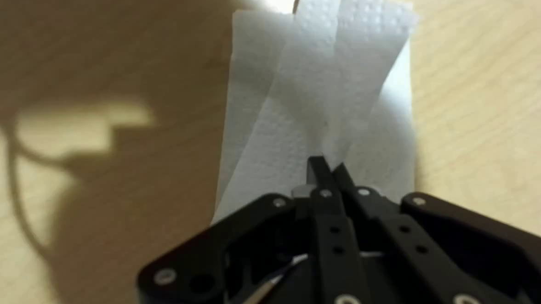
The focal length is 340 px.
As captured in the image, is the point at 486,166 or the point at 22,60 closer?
the point at 22,60

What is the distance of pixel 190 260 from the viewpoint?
0.092 metres

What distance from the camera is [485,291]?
0.077 metres

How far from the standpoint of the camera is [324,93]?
177 millimetres

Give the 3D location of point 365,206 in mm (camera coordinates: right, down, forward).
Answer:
(34, 19, 120)

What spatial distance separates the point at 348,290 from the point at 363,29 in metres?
0.138

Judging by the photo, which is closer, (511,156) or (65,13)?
(65,13)

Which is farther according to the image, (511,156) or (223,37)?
(511,156)

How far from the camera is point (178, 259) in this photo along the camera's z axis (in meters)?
0.092

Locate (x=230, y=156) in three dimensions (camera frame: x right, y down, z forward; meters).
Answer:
(-0.023, 0.003, 0.187)

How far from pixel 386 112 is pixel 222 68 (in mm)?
93

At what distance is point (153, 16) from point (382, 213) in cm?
14.2

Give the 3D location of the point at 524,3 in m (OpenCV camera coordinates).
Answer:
(0.131, -0.077, 0.175)

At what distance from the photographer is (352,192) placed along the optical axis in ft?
0.435

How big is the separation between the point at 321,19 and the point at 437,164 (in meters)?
0.106

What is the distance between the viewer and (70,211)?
19.2 cm

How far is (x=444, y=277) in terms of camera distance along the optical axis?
0.076m

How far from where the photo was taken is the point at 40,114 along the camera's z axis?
0.583ft

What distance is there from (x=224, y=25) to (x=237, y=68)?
2.2cm

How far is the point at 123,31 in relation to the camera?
16.9 centimetres

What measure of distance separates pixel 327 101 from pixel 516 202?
0.133 m
